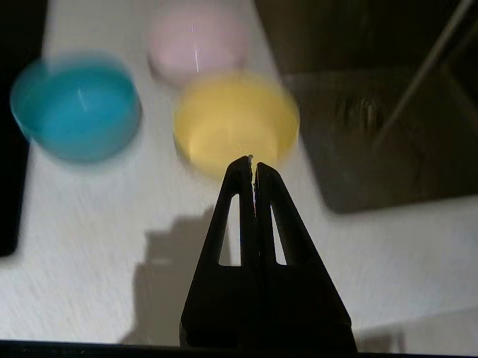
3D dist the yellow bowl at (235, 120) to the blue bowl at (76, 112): 181 mm
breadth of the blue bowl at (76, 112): 120 mm
